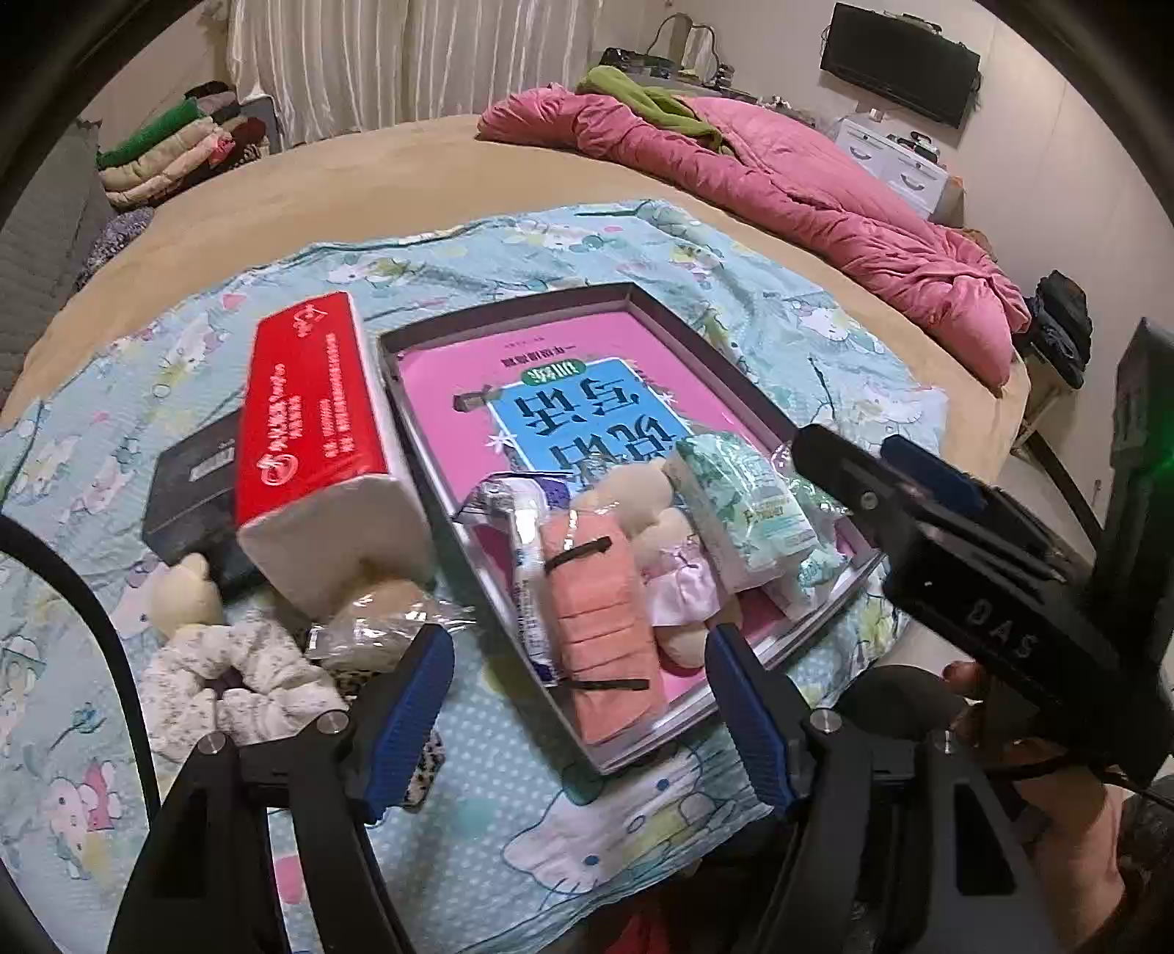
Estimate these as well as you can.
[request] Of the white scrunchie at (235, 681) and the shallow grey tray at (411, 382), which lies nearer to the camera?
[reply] The white scrunchie
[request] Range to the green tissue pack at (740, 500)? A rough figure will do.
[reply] Approx. 19 cm
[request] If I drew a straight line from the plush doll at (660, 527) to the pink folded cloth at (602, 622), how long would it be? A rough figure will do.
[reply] Approx. 6 cm
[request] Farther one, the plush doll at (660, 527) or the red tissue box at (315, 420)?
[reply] The plush doll
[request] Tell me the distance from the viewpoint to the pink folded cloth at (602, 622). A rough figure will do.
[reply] Approx. 17 cm
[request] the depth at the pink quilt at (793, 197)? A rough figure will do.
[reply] Approx. 57 cm
